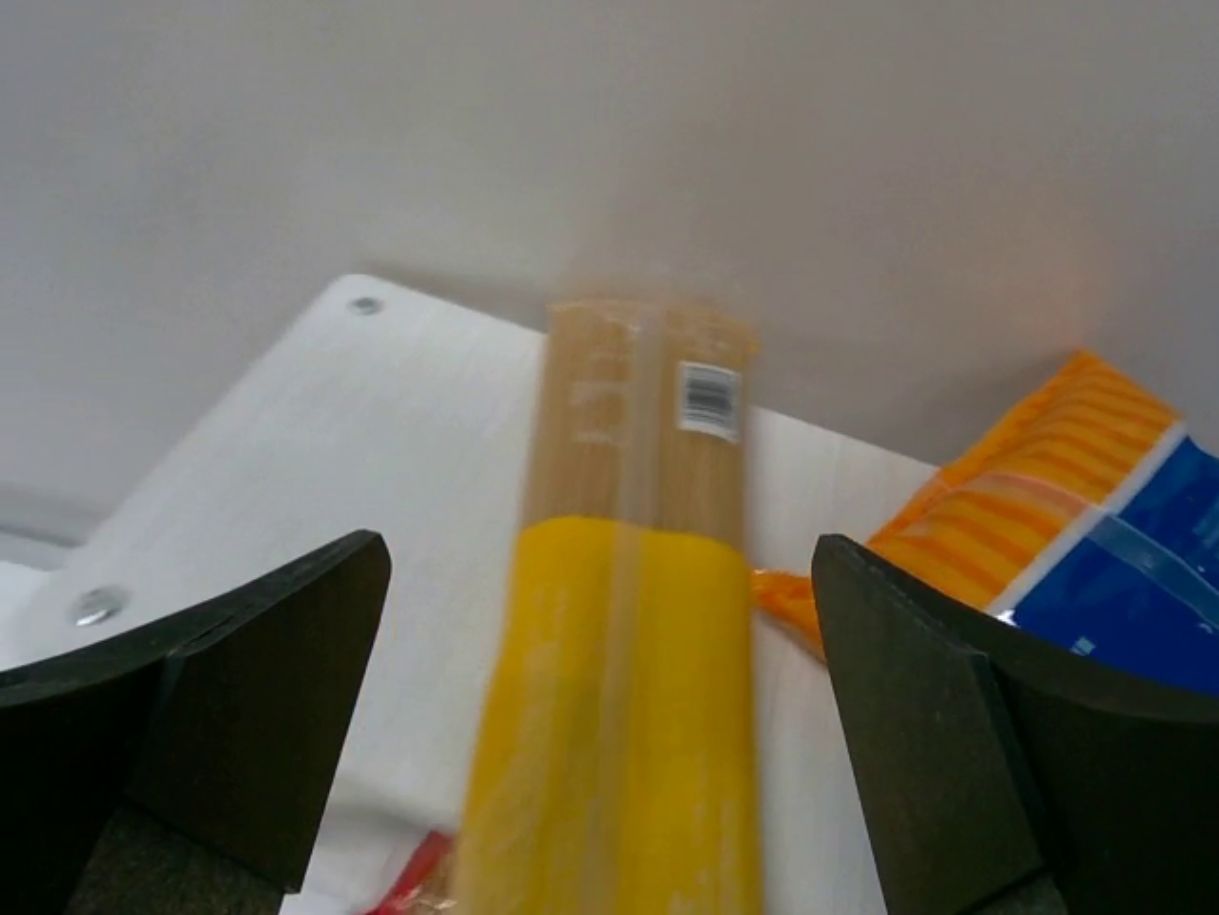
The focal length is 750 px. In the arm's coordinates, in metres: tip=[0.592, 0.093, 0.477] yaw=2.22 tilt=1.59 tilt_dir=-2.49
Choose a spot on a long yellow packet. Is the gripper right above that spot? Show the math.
Long yellow packet: at (629, 650)
Spot straight below the gripper: (561, 695)
Gap right in the picture: about 0.018 m
Gap up in the picture: about 0.014 m
Picture right, in the arm's axes = (cos(yaw), sin(yaw)) = (cos(2.22), sin(2.22)) = (-0.605, 0.797)
Picture up, in the arm's axes = (-sin(yaw), cos(yaw)) = (-0.797, -0.605)
Move = gap right * picture right + gap up * picture up = 0.018 * (-0.605, 0.797) + 0.014 * (-0.797, -0.605) = (-0.022, 0.006) m
New position = tip + move = (0.592, 0.093) + (-0.022, 0.006) = (0.570, 0.099) m
Length of the move = sqrt((-0.022)^2 + 0.006^2) = 0.023 m
Lined up (within 0.02 m)? 0.023 >= 0.02, so no
